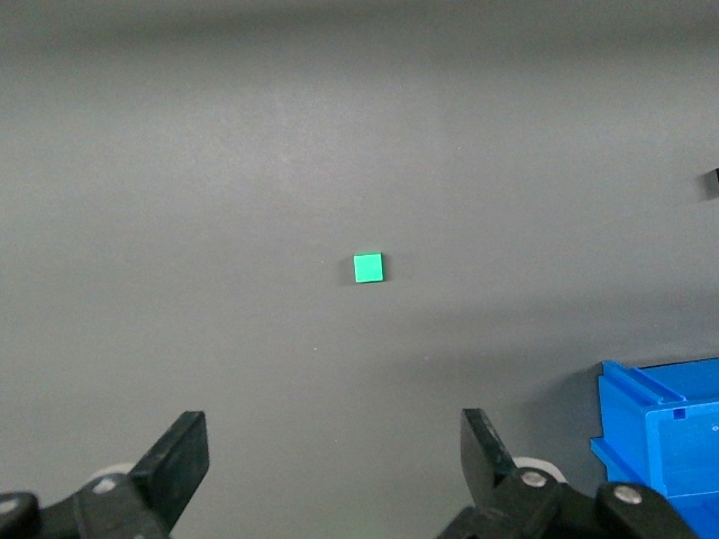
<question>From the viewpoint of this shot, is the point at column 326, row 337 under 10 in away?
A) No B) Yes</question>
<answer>A</answer>
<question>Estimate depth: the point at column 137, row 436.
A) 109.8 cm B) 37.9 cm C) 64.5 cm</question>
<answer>C</answer>
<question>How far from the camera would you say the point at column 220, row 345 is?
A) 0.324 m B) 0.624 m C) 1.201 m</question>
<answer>B</answer>
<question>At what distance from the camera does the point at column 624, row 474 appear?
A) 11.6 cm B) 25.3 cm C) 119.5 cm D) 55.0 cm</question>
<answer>D</answer>
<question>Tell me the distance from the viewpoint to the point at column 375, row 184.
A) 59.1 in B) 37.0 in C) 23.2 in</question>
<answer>C</answer>
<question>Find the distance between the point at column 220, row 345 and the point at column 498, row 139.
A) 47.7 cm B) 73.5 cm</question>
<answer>A</answer>
